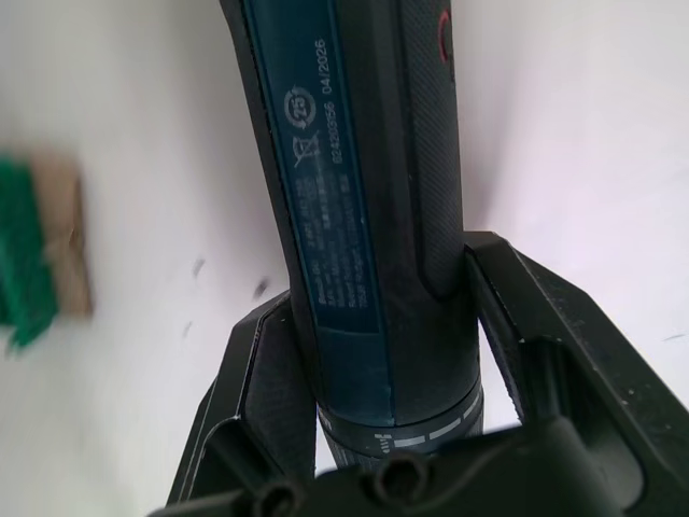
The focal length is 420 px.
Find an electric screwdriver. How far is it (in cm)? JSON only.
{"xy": [350, 78], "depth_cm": 6.1}
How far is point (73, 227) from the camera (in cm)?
11.0
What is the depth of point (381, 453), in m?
0.086
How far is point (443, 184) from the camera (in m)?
0.071
